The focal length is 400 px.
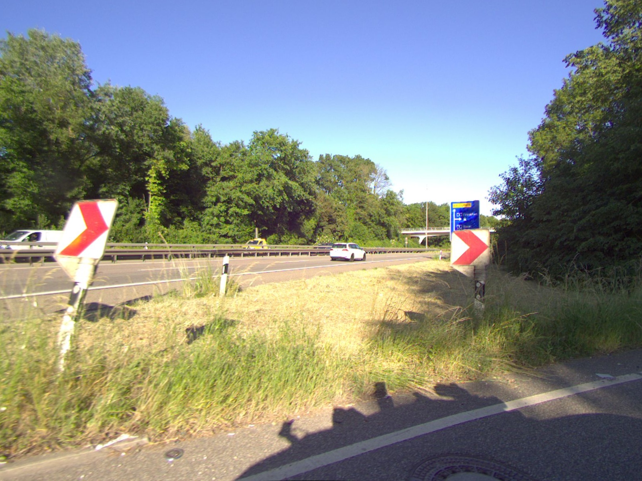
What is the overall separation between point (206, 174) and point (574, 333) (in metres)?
62.4

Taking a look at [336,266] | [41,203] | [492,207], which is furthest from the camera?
[41,203]

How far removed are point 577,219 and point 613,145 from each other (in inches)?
122

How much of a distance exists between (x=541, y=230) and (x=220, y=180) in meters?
45.8

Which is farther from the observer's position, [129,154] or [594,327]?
[129,154]

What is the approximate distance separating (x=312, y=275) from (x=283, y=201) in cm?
5025

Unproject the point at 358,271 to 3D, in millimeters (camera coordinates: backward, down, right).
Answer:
(-19099, 1425, 1771)

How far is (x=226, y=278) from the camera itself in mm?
10219

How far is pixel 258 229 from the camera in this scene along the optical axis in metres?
67.8

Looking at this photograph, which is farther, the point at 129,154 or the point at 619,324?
the point at 129,154

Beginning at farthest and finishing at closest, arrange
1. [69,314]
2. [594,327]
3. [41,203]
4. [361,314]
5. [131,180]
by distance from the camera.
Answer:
1. [131,180]
2. [41,203]
3. [361,314]
4. [69,314]
5. [594,327]

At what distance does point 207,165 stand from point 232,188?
16.7ft

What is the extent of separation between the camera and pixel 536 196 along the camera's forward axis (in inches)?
966

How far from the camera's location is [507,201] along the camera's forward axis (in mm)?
25292

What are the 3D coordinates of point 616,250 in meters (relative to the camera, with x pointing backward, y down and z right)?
(-16.47, 0.39, 12.11)

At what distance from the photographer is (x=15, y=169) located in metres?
38.3

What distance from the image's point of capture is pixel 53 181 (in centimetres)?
4077

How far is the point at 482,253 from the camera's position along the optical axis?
5.40 m

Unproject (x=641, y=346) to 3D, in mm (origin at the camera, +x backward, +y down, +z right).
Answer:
(-5395, 1373, 4313)

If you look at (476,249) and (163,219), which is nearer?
(476,249)

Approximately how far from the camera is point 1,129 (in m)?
36.6

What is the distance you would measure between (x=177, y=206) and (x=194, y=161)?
666 cm

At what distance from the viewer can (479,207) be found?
38.0 meters
